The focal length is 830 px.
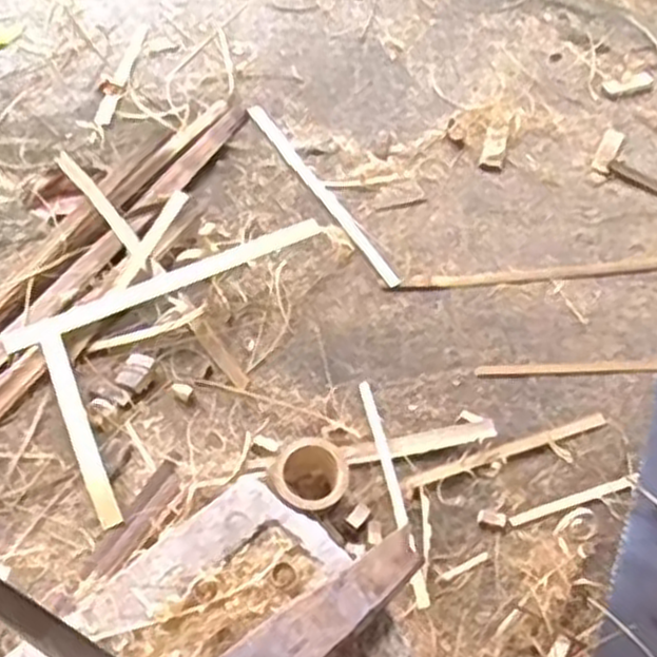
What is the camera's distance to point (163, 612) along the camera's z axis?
22.74 inches

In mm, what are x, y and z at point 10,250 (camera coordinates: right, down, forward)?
(-349, -85, 901)

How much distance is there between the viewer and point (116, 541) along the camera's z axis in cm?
68.7

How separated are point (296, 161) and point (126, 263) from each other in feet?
0.887

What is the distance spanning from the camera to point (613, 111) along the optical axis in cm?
112.2

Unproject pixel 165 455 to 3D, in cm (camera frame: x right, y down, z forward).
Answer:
(-14.8, 11.4, 74.0)

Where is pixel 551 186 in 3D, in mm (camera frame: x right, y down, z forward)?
(272, -174, 1040)

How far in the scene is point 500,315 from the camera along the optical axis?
35.44 inches

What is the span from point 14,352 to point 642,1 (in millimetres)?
1130

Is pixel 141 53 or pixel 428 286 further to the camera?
pixel 141 53

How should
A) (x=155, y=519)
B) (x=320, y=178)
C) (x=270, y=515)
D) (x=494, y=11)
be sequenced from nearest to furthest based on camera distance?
(x=270, y=515) → (x=155, y=519) → (x=320, y=178) → (x=494, y=11)

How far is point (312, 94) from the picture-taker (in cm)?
110.7

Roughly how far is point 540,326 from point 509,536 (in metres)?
0.256

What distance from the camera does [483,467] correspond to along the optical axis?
0.776m

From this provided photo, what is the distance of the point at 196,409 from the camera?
79.7cm

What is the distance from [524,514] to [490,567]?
6.2 centimetres

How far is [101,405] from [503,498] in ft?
1.263

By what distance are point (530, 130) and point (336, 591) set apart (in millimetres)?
720

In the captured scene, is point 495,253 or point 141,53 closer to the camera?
point 495,253

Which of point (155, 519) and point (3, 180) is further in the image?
point (3, 180)

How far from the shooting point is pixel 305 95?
110.5cm

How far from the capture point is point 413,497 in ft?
2.437

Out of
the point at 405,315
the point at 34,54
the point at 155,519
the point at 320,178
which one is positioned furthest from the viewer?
the point at 34,54
